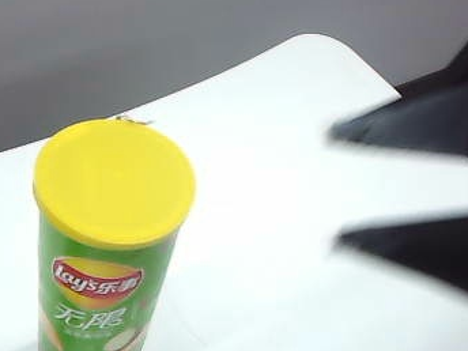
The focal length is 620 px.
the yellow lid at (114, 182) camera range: 0.269 m
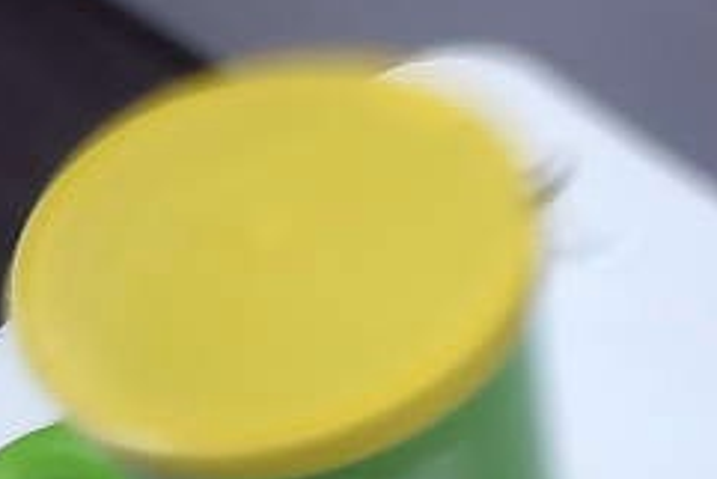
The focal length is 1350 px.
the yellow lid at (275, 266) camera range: 0.173 m
